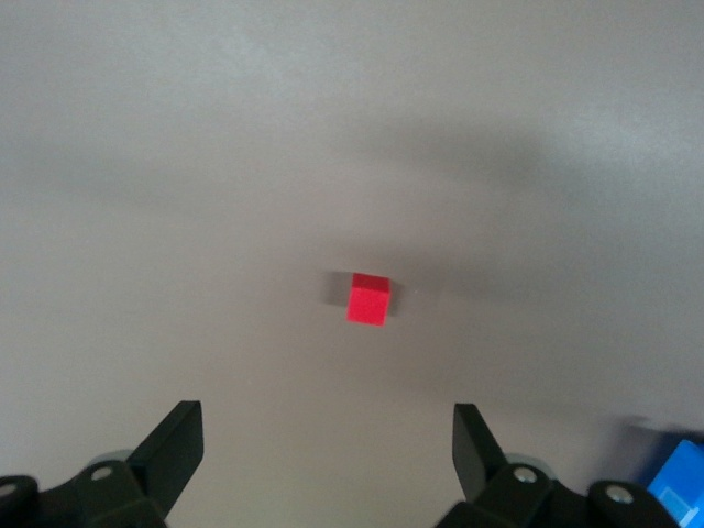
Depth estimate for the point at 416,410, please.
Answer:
45.3 centimetres
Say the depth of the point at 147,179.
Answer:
38.1 centimetres
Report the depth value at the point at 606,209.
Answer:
36.7 centimetres
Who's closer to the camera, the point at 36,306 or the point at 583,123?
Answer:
the point at 583,123
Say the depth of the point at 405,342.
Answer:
42.5 centimetres
